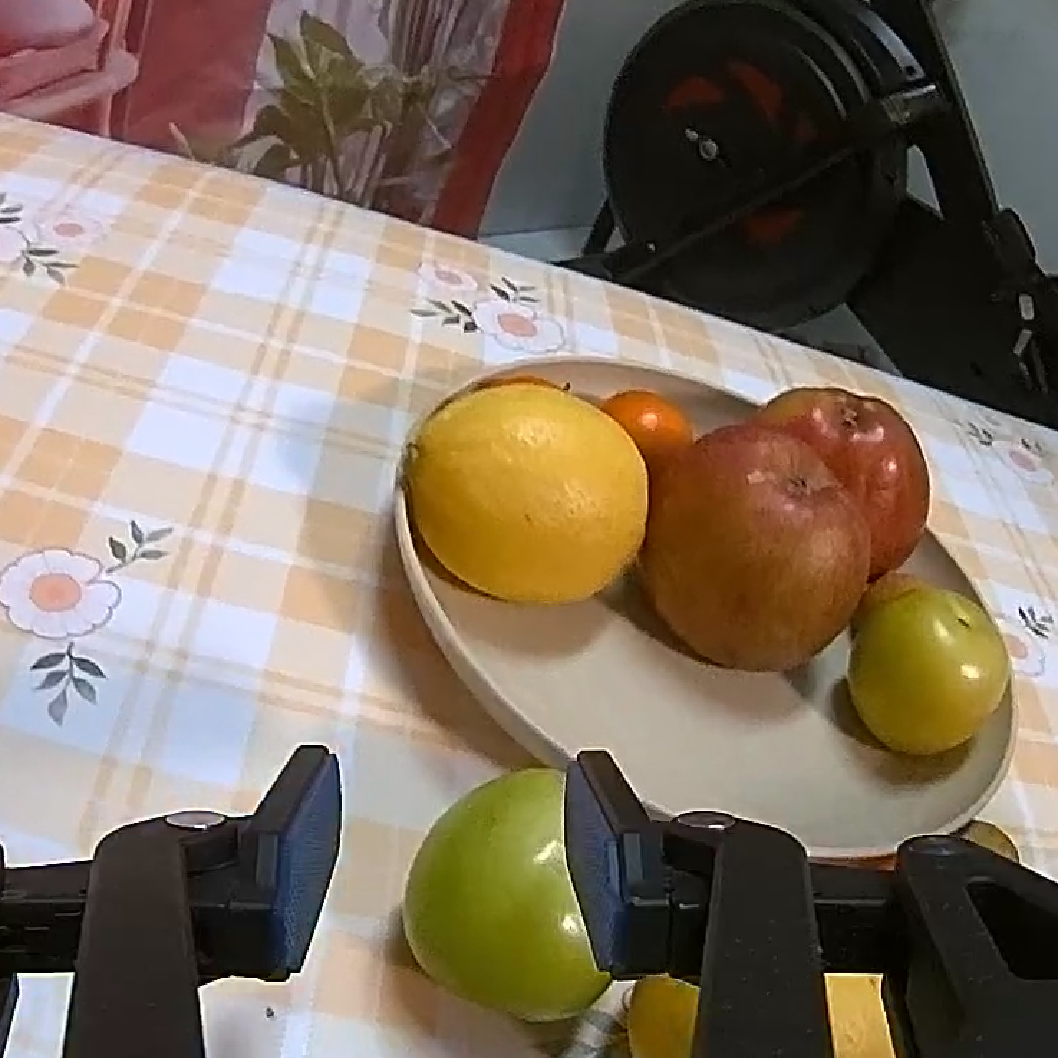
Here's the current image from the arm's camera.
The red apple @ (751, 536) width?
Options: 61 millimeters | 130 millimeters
61 millimeters
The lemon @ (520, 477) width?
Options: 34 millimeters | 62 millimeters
62 millimeters
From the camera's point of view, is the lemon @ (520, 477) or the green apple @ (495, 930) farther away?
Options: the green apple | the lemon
the lemon
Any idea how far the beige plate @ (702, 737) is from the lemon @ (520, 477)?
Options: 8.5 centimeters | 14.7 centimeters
8.5 centimeters
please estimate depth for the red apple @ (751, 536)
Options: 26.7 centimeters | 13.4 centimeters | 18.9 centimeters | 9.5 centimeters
26.7 centimeters
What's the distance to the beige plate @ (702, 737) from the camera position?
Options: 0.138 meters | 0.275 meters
0.275 meters
